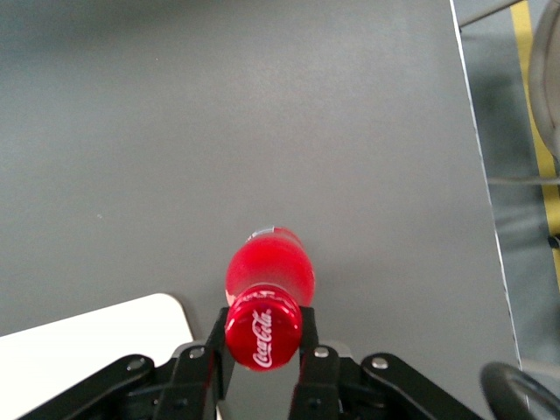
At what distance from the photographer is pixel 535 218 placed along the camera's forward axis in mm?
1324

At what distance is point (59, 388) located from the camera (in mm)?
530

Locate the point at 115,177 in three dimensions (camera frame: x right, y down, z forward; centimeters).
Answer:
(-24.7, -4.9, 49.4)

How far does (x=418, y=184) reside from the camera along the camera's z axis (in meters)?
0.48

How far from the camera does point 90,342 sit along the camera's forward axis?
1.707ft

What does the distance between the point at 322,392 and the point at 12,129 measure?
1.959 ft

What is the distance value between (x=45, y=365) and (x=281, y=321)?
0.59 m

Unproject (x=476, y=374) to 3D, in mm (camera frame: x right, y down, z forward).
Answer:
(294, 251, 509)

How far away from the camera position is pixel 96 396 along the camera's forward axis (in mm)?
91

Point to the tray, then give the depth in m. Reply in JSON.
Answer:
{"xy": [97, 346], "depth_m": 0.521}

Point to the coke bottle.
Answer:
[269, 278]

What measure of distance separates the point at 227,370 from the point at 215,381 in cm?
2.3

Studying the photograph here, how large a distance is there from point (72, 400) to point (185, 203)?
1.377ft

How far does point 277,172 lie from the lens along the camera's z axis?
486 millimetres

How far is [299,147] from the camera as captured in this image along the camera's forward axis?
48.1 cm

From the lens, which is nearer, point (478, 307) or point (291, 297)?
point (291, 297)

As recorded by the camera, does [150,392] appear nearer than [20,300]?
Yes

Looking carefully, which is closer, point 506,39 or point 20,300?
point 20,300

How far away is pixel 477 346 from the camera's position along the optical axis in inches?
19.84
